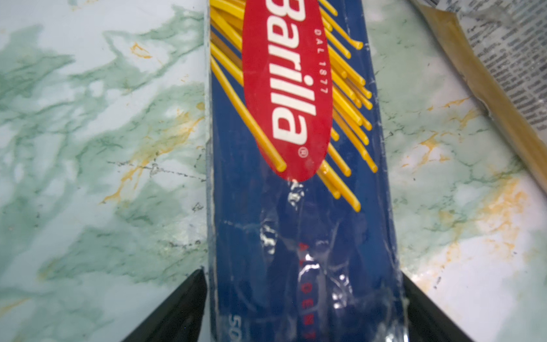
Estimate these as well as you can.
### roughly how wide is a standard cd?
about 12 cm across

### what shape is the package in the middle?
it's a long, rectangular box.

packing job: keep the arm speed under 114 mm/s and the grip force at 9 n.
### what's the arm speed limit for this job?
114 mm/s

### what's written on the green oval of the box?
the oval is red, and it says barilla

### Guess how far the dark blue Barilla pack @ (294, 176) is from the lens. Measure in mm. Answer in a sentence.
The depth of the dark blue Barilla pack @ (294, 176) is 75 mm.

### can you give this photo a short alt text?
a pasta box lies on a marble-patterned surface between two dark gripper fingers.

